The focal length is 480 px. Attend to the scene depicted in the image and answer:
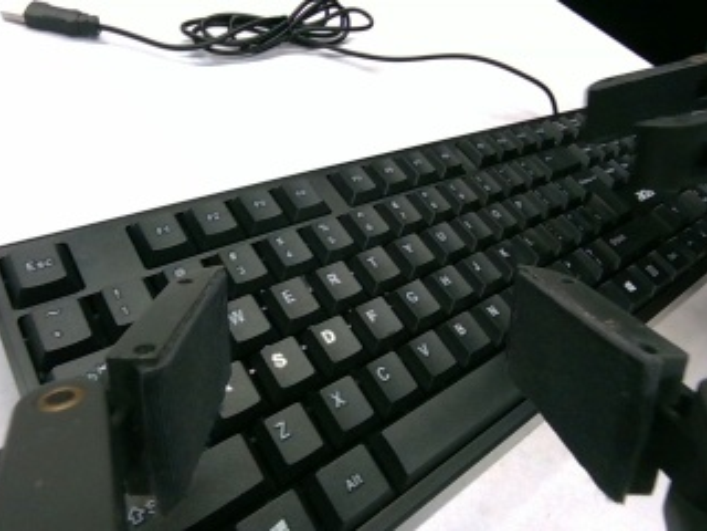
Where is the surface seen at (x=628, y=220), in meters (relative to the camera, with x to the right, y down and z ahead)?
(0.150, -0.025, 0.267)

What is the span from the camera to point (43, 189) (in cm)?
18.1

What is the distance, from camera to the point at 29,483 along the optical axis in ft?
0.168

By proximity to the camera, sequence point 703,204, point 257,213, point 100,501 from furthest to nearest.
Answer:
point 703,204 > point 257,213 > point 100,501

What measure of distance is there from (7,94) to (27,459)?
21.6 centimetres

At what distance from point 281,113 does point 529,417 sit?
0.628 ft

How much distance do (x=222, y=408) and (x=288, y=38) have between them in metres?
0.251

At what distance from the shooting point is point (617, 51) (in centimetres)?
50.6

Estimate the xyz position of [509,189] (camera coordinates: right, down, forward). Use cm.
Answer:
(7.7, -3.8, 24.1)

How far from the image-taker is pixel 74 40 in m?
0.245

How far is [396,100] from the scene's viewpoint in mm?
306

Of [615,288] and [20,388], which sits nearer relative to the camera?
[20,388]

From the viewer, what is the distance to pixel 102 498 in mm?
50

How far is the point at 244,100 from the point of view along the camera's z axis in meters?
0.257

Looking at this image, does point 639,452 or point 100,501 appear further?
point 639,452

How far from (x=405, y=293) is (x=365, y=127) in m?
0.135

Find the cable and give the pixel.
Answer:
(286, 25)

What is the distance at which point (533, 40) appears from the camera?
17.67 inches
